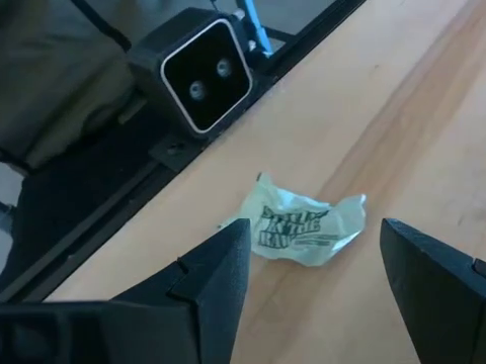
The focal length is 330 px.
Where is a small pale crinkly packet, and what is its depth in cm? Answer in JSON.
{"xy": [304, 229], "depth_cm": 13.3}
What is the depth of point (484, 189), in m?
0.137
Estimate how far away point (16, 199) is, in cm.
50.1
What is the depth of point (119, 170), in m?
0.395
